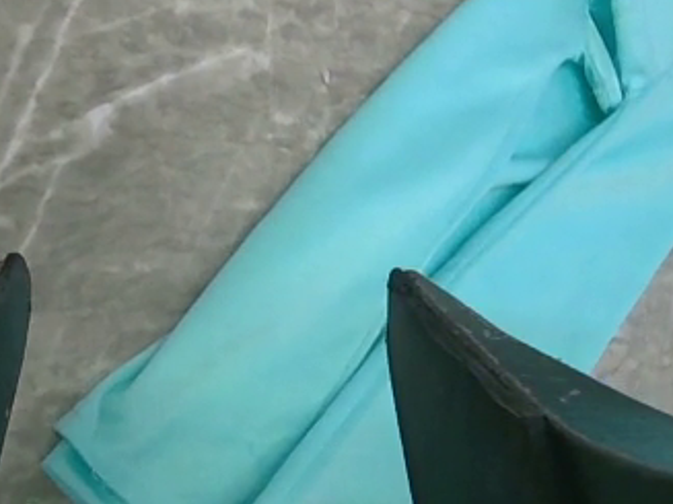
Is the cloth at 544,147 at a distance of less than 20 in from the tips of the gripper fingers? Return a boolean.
True

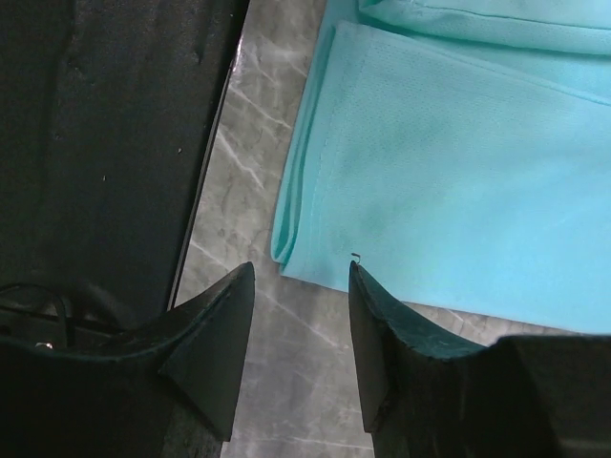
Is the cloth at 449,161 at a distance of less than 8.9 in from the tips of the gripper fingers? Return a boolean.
True

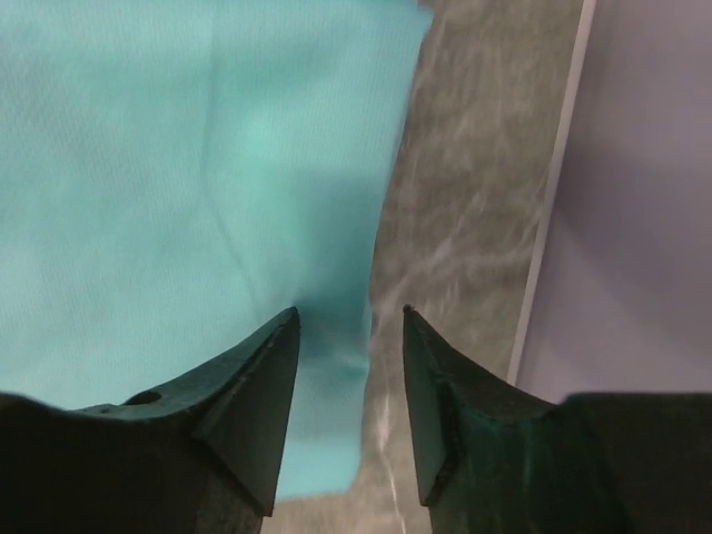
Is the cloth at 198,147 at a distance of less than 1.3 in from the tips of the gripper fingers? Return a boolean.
False

